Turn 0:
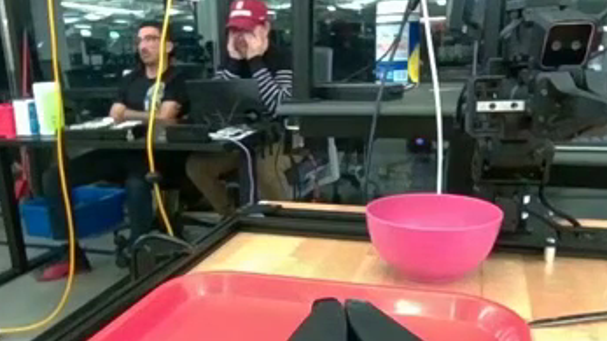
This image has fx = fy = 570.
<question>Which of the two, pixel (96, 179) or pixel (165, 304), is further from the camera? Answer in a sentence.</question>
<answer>Seen from the camera, of pixel (96, 179) and pixel (165, 304) the further one is pixel (96, 179).</answer>
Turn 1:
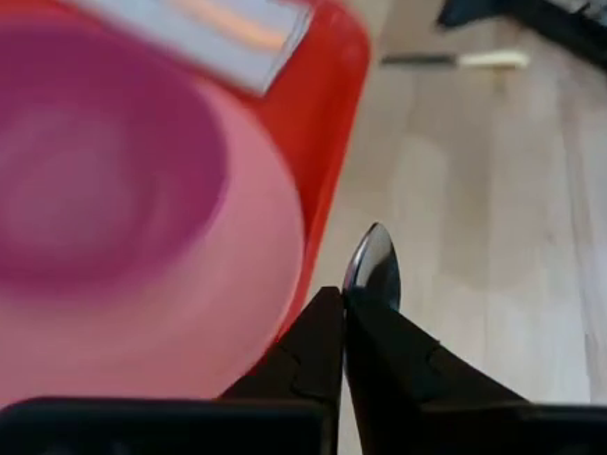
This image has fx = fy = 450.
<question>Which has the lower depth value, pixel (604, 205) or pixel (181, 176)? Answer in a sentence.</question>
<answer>From the camera's viewpoint, the closer of pixel (604, 205) and pixel (181, 176) is pixel (181, 176).</answer>
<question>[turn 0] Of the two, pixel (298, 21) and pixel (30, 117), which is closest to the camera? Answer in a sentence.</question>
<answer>Of pixel (298, 21) and pixel (30, 117), the camera is closer to pixel (298, 21).</answer>
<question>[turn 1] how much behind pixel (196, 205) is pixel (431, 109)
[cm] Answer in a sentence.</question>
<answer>Pixel (431, 109) is farther from the camera than pixel (196, 205) by 21 centimetres.</answer>
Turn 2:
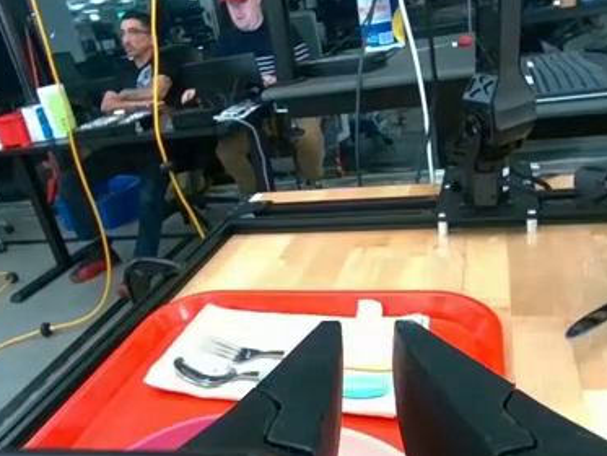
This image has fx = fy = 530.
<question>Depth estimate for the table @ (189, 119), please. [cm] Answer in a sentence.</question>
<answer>From the lens, the table @ (189, 119) is about 205 centimetres away.</answer>
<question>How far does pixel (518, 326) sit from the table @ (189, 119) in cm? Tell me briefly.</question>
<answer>Straight-line distance, the table @ (189, 119) to pixel (518, 326): 178 centimetres.</answer>
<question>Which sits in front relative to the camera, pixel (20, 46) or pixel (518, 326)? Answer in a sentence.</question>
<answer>Depth-wise, of pixel (20, 46) and pixel (518, 326), the nearer is pixel (518, 326).</answer>
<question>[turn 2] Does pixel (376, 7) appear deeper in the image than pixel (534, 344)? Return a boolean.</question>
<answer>True</answer>
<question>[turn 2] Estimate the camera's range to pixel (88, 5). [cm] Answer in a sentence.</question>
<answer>Relative to the camera, pixel (88, 5) sits at a depth of 352 centimetres.</answer>
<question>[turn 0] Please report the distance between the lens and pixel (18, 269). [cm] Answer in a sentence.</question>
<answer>Along the camera's viewing axis, pixel (18, 269) is 291 centimetres out.</answer>
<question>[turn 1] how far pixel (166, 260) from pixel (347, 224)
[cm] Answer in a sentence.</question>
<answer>In the real scene, pixel (166, 260) and pixel (347, 224) are separated by 14 centimetres, point to point.</answer>
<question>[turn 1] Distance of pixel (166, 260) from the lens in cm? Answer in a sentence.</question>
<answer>The camera depth at pixel (166, 260) is 26 centimetres.</answer>
